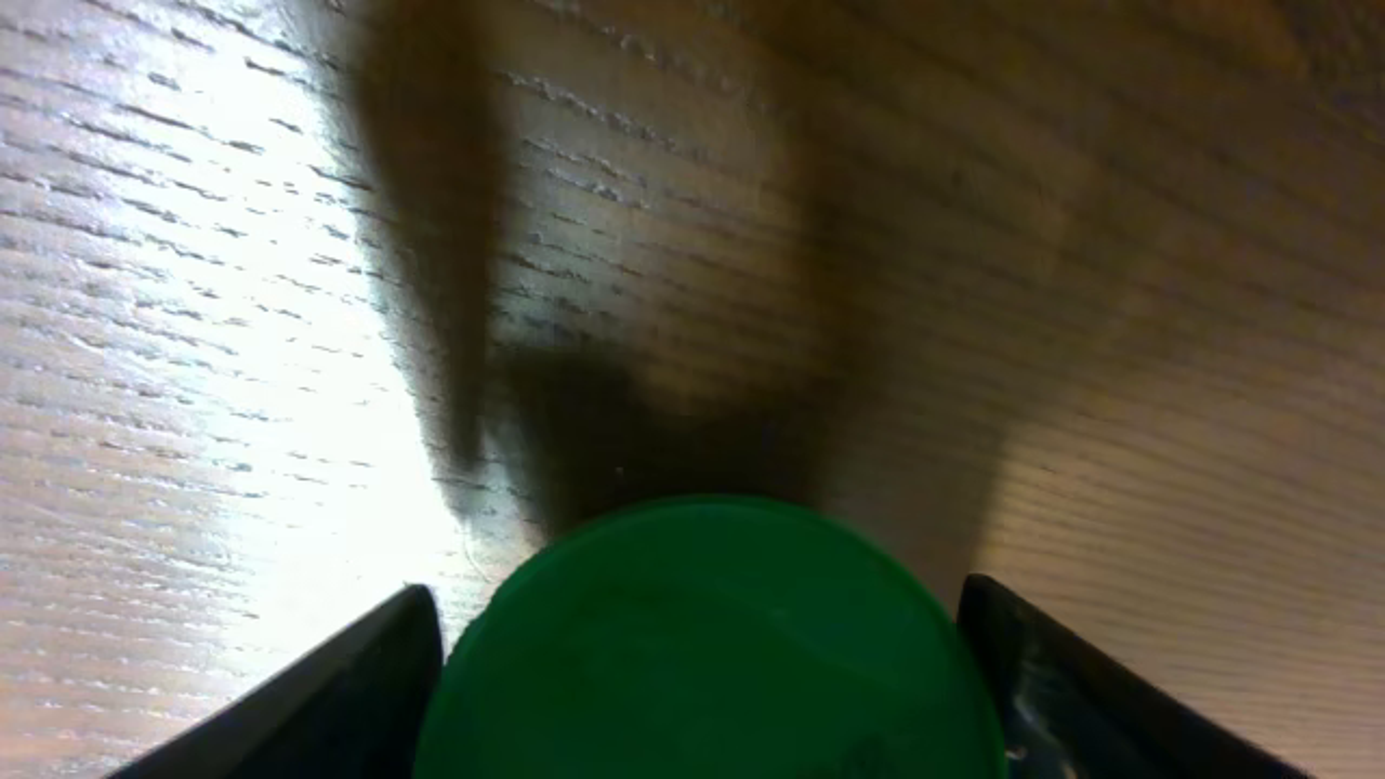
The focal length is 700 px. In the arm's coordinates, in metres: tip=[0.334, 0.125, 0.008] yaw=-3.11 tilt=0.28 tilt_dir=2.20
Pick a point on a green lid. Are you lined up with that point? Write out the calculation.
Green lid: pixel (708, 641)
Going straight down, the gripper lands at: (664, 527)
Gap right in the image ≈ 0.001 m
Gap up in the image ≈ 0.013 m, ignoring height (the point only appears below the landing spot because of the viewpoint)
Image right, in the arm's axes = (cos(yaw), sin(yaw)) = (cos(-3.11), sin(-3.11)) = (-1.000, -0.032)
Image up, in the arm's axes = (-sin(yaw), cos(yaw)) = (0.032, -1.000)
Move = gap right × image right + gap up × image up = 0.001 × (-1.000, -0.032) + 0.013 × (0.032, -1.000) = (-0.001, -0.013) m
Target = tip + move = (0.334, 0.125) + (-0.001, -0.013) = (0.333, 0.112) m
Length of the move = √((-0.001)² + (-0.013)²) = 0.013 m
Lined up (within 0.02 m)? 0.013 < 0.02, so yes
